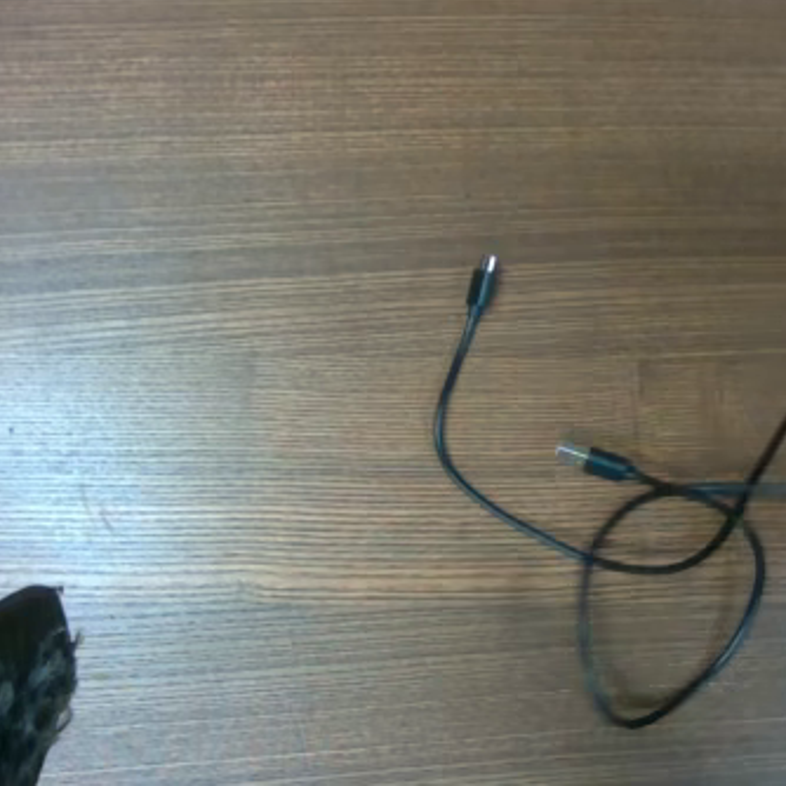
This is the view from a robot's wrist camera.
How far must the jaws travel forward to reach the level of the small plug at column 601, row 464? 198mm
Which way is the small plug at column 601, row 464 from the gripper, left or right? right
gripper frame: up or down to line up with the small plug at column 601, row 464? down
